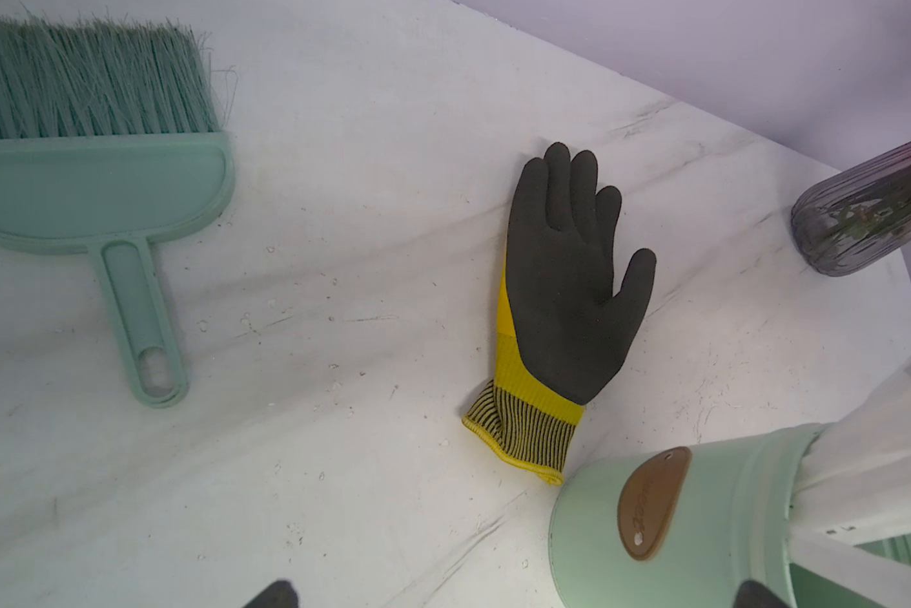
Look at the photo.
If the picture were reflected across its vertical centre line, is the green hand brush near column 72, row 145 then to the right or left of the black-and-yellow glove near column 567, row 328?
Right.
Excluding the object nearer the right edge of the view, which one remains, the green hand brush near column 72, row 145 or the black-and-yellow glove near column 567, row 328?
The green hand brush.
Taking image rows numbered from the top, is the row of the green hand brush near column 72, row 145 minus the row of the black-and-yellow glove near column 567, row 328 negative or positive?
Negative.
